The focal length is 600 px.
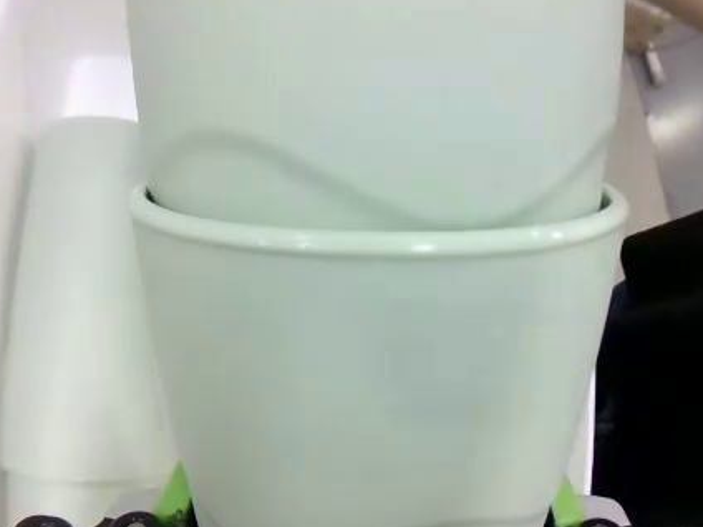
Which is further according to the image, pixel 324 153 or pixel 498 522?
pixel 498 522

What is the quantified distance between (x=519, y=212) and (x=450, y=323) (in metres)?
0.015

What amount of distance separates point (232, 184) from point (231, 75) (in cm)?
1.2

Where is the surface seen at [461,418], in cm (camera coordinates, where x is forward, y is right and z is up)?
(7.1, 1.4, -1.9)

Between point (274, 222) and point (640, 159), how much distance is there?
7.205 ft

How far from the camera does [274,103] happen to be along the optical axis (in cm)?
6.0

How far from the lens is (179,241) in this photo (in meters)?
0.067

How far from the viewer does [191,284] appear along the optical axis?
69 millimetres

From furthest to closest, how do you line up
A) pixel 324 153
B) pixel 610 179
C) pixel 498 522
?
1. pixel 610 179
2. pixel 498 522
3. pixel 324 153

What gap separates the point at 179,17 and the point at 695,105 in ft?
8.775

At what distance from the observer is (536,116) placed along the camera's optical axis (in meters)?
0.062

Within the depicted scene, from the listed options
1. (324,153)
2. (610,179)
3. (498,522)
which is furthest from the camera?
(610,179)

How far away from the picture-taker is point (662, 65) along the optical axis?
2.195m

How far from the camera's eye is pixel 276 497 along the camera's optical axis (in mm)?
78

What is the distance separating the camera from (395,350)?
65mm

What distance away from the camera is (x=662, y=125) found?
6.779 ft

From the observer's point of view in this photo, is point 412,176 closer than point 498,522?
Yes

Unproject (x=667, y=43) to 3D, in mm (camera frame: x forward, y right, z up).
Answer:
(2270, 1408, 971)

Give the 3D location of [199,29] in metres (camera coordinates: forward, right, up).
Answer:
(0.060, -0.016, 0.026)

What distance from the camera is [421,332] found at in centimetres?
6.4

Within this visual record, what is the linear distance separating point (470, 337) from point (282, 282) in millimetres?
22
